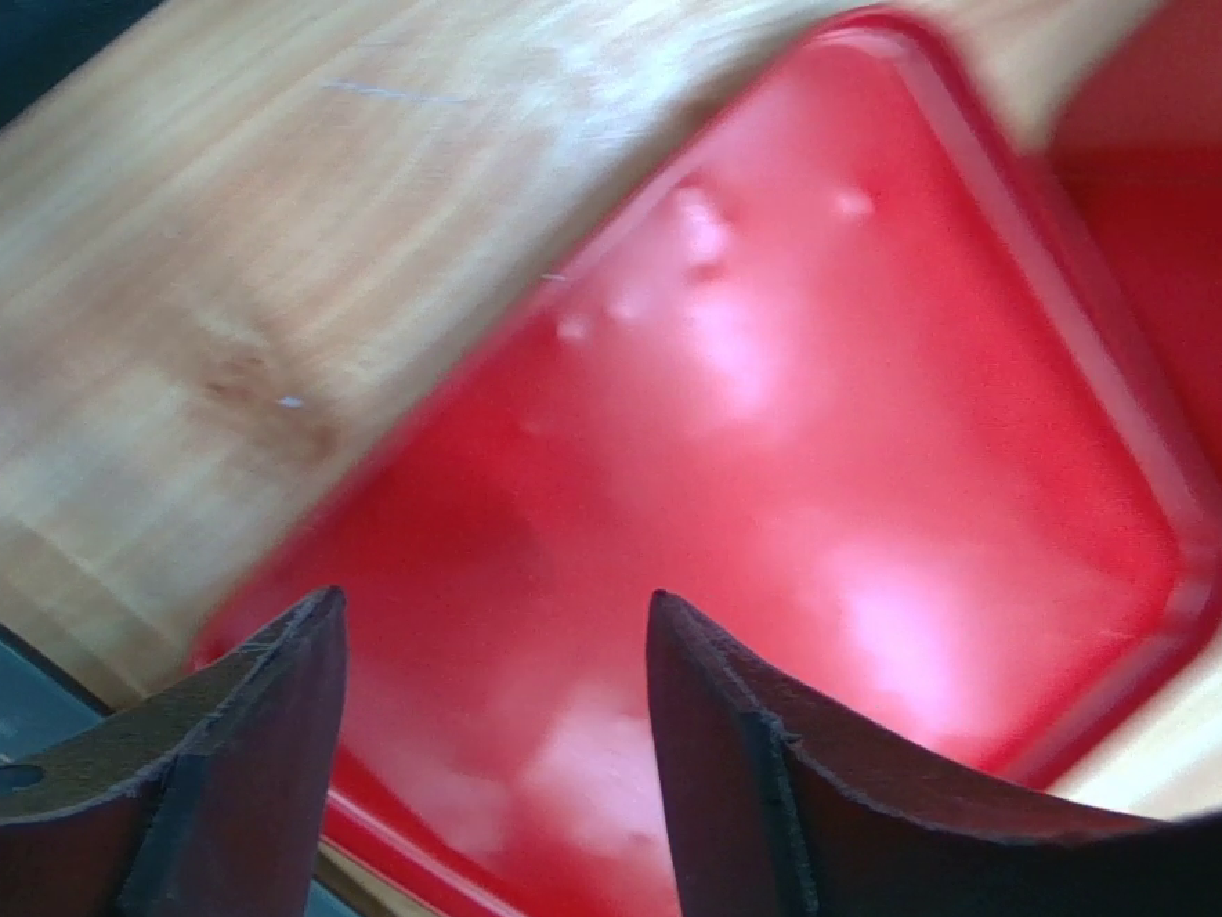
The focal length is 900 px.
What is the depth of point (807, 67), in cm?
15.6
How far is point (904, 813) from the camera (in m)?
0.063
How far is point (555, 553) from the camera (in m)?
0.182
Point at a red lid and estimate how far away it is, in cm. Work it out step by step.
Position in the image: (792, 419)
Edges: (385, 875), (1072, 282)
Size in pixels = sqrt((1072 - 385)**2 + (875 - 282)**2) = 908 px
Real size ~ 19.5 cm
Distance from the camera = focal length * real size / size in pixels = 900 * 19.5 / 908 = 19.3 cm
